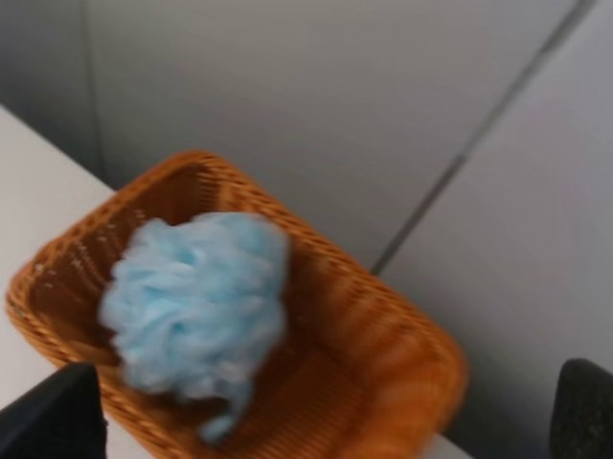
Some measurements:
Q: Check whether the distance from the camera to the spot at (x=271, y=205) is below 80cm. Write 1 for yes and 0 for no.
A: 1
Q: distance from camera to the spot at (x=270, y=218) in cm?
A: 48.7cm
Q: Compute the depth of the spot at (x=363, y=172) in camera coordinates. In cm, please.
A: 53.7cm
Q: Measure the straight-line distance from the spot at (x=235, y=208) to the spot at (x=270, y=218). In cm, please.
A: 3.9cm
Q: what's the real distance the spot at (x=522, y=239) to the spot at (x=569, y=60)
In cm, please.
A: 15.6cm
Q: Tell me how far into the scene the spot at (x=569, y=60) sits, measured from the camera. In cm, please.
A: 36.7cm
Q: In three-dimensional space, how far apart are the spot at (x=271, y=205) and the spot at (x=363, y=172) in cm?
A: 10.1cm
